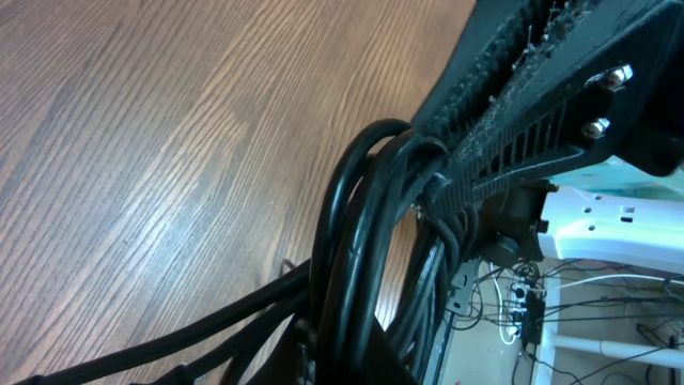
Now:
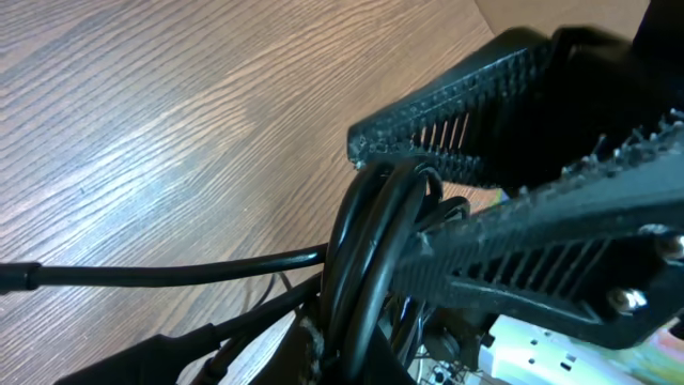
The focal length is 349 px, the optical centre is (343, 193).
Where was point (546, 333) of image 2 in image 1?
[597, 197]
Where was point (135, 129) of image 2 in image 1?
[145, 171]
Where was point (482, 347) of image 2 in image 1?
[539, 234]
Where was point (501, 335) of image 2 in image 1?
[554, 216]
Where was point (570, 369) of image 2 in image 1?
[631, 220]
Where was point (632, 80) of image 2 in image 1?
moved
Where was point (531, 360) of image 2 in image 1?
[591, 227]
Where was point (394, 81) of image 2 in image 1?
[359, 27]
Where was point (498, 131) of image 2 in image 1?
moved
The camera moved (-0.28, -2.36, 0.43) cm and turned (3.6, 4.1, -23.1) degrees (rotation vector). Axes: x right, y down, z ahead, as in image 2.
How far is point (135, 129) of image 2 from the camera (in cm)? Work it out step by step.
In image 1: (145, 171)
Lens distortion: small
With the camera's turn undone = (145, 171) rotated by (-3.6, -4.1, 23.1) degrees = (135, 108)
Shift in y = 108 - 129 = -21 px
Pixels from centre = 108 - 193 = -85 px
Depth = (focal length · move down - pixels from centre · move ahead) / shift = (349 · (-2.36) - (-85) · 0.43) / (-21) = (-823.64 - (-36.55)) / (-21) = -787.09 / (-21) = 37.5 cm
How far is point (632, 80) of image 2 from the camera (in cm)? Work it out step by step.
In image 1: it moved, so can't triangulate
Depth ≈ 9.9 cm
